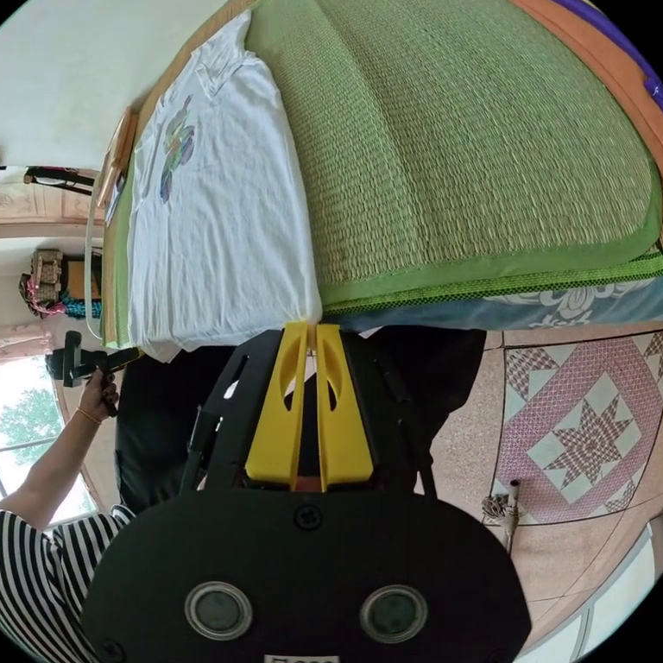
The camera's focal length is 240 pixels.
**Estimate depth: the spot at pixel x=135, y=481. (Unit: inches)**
11.6 in

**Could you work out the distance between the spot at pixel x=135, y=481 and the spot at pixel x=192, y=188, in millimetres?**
503 mm

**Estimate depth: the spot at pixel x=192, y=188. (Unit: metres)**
0.274 m

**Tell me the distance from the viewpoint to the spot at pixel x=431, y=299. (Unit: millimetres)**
138 mm

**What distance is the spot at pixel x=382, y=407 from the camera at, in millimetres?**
77 mm

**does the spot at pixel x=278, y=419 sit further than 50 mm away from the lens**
Yes

